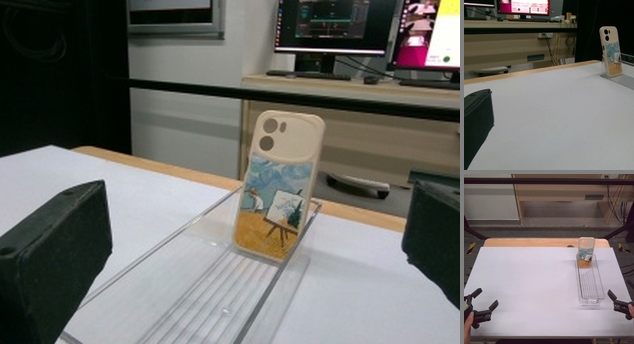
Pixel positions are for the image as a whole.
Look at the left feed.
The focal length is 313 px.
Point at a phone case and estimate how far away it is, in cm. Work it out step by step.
Pixel: (278, 186)
Edges: (263, 256), (293, 112)
Span in the image = √((293 − 263)² + (256 − 112)²) = 147 px
Real span ≈ 16.8 cm
Depth = focal length × real span / span in the image = 313 × 16.8 / 147 = 35.8 cm
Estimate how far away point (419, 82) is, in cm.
146.6
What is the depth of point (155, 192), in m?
0.524
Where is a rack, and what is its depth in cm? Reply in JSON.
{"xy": [212, 301], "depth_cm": 29.0}
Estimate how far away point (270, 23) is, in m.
1.743
